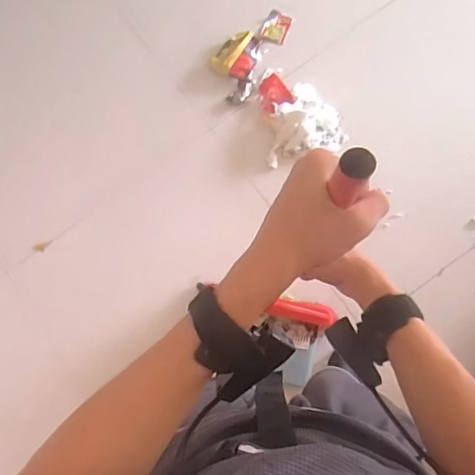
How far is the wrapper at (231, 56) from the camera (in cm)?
158.4
